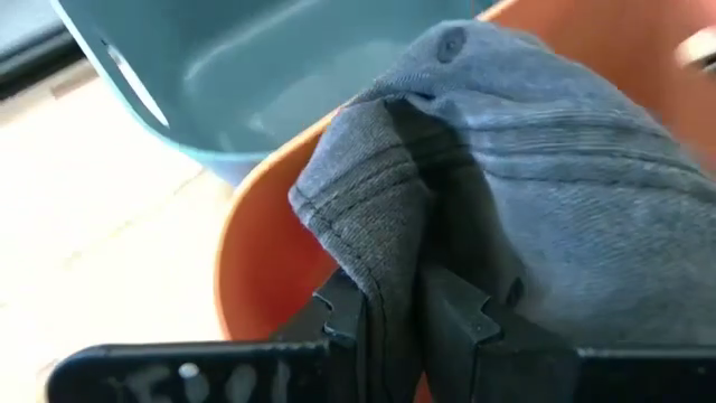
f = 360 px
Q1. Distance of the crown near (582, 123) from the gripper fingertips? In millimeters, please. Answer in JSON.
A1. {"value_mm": 62}

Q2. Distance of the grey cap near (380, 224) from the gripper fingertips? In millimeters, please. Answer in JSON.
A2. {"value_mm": 28}

